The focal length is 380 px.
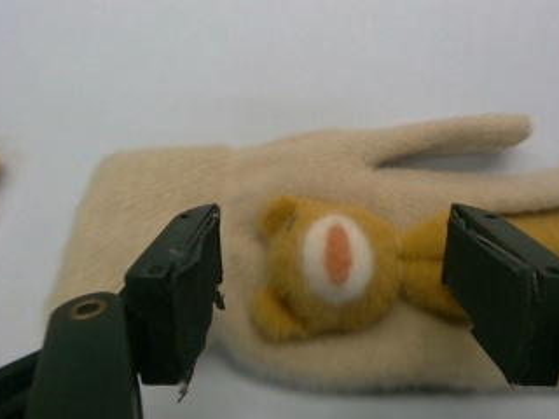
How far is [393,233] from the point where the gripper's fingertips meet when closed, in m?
0.02

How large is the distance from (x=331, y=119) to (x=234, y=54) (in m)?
0.07

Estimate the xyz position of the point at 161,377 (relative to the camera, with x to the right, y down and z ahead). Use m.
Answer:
(-0.021, 0.030, 0.070)

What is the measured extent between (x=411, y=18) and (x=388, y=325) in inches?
6.92

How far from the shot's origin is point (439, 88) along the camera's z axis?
17.7 centimetres

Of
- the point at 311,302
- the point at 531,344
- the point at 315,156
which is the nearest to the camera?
the point at 531,344

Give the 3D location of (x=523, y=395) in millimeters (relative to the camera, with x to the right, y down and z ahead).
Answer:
(72, 55, 107)

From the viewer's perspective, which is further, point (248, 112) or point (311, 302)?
point (248, 112)

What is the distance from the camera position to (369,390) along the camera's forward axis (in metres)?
0.11

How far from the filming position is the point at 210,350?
0.12 metres

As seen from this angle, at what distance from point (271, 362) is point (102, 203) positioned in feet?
0.25

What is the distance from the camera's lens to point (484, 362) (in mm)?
104

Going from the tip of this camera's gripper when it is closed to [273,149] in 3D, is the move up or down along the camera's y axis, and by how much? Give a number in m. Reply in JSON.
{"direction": "up", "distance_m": 0.029}

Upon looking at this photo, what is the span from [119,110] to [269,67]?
0.08 meters

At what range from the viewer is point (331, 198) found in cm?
12.4

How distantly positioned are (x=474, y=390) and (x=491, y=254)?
0.200 feet

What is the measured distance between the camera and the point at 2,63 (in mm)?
214

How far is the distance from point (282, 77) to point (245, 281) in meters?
0.12

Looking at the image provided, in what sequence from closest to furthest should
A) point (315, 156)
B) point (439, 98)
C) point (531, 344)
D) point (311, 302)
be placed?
point (531, 344) < point (311, 302) < point (315, 156) < point (439, 98)

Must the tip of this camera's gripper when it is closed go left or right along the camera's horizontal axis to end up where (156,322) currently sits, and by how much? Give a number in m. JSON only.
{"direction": "left", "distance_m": 0.037}

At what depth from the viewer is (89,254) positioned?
0.395ft

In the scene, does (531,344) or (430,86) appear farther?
(430,86)

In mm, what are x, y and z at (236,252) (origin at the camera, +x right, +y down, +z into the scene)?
(-13, 14, 123)

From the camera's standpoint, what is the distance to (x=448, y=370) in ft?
0.34

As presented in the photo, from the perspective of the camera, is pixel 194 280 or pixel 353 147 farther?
pixel 353 147

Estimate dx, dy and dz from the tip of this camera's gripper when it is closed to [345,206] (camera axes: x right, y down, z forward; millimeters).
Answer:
(5, -7, 3)

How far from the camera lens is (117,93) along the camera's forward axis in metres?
0.20
